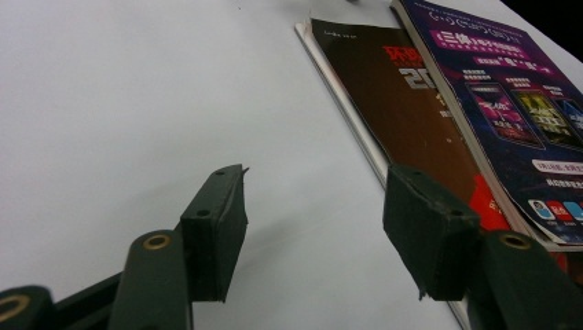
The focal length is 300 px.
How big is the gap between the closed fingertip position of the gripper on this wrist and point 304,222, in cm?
3.9

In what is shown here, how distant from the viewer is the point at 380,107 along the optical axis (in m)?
0.20

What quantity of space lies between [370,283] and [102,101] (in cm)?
15.7

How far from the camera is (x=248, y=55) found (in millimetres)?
194

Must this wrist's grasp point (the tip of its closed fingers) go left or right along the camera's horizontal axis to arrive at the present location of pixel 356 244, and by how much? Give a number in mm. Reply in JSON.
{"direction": "right", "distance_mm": 23}

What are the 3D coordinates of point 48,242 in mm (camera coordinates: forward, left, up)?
(111, 91, -29)

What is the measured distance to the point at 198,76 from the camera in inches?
6.81

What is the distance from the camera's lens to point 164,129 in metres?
0.15

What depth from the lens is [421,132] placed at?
0.646 feet

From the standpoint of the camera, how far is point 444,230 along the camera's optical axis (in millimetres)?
70

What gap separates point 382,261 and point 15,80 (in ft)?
0.64

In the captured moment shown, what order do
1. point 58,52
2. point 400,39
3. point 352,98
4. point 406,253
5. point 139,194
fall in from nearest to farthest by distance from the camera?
point 406,253
point 139,194
point 58,52
point 352,98
point 400,39

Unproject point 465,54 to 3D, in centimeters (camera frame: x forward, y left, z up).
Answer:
(25.3, -14.8, 9.4)

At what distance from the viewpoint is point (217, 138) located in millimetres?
156

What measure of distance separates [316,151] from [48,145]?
12.7 centimetres

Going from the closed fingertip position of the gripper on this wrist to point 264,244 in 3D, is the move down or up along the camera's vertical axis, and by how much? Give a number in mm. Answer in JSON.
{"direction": "down", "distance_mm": 28}

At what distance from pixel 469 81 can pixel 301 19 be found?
0.458 ft

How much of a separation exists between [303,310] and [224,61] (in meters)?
0.15

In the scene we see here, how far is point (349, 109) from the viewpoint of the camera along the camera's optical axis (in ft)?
0.63

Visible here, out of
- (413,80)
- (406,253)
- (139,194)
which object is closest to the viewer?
(406,253)

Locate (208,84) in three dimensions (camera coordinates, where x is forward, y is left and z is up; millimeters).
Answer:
(172, 48, 46)

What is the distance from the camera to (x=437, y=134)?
0.20 metres

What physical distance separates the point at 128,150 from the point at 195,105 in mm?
43

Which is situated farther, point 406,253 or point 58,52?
point 58,52

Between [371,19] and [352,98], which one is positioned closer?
[352,98]

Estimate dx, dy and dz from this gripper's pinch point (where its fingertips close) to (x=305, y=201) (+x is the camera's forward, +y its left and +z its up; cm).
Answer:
(3.9, 0.2, -1.1)

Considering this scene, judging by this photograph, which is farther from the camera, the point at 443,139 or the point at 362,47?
the point at 362,47
